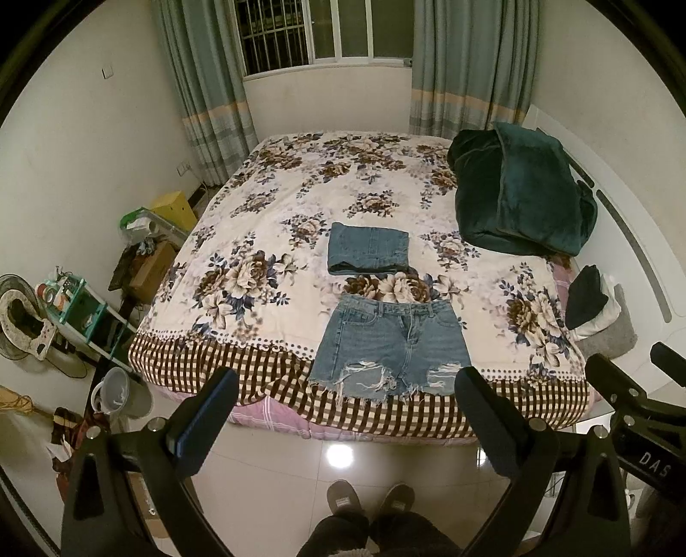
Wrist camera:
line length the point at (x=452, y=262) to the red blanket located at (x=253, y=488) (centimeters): can't see any red blanket
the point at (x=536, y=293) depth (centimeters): 85.4
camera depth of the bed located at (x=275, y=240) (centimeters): 106.6
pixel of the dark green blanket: (x=523, y=193)
